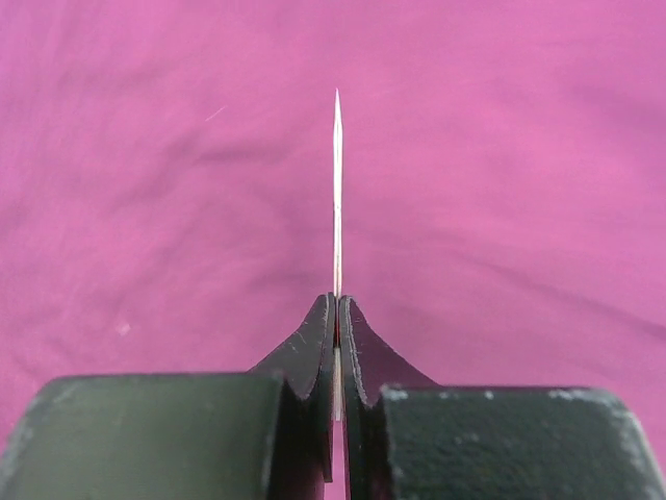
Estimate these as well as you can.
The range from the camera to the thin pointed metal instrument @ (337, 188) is 18.8 cm.
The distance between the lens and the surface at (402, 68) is 18.2 cm.
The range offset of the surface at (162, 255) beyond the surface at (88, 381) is 16.1 cm.
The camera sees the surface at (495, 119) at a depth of 18.4 cm.
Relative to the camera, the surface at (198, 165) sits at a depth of 18.9 cm.
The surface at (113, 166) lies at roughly 19.0 cm from the camera.
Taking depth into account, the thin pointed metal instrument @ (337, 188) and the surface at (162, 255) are 8.9 cm apart.
